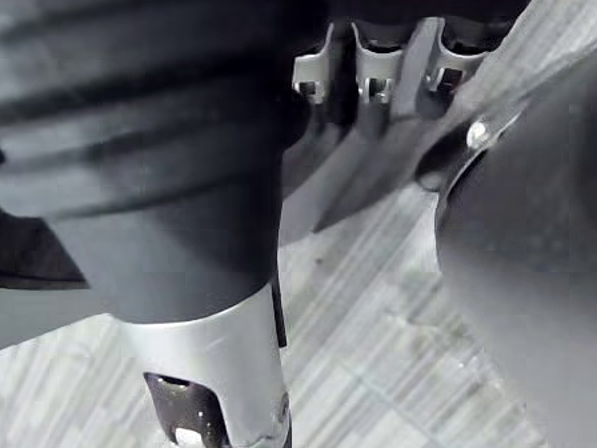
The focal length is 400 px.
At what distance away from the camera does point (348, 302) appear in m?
0.619

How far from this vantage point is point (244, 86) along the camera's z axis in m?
0.051

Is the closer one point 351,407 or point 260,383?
point 260,383

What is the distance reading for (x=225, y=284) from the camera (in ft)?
0.219

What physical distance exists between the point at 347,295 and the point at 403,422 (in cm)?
21.0

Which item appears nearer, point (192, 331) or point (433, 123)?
point (192, 331)

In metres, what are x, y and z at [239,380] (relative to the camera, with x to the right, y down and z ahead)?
(-0.015, 0.039, 0.099)

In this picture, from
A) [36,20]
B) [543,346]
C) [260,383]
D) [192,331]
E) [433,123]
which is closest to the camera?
[36,20]

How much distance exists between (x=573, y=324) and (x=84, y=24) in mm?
146

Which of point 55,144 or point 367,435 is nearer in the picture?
point 55,144

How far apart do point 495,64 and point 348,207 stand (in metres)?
0.267

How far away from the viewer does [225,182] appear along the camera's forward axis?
56mm

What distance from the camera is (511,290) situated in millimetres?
157

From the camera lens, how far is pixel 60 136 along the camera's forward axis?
49 millimetres

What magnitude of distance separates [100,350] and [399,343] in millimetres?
586

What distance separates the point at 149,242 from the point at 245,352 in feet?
0.165

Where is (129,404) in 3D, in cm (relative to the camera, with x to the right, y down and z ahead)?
(-33.3, 35.6, 79.7)

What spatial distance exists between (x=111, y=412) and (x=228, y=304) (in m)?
0.909

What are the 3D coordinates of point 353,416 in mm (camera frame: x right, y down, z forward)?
(88, 307, 641)

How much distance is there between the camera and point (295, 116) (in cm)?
6.1

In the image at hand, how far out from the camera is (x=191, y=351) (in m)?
0.087

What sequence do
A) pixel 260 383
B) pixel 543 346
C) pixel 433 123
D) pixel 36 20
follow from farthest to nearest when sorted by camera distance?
pixel 433 123 → pixel 543 346 → pixel 260 383 → pixel 36 20

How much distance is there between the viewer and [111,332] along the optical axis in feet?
2.585
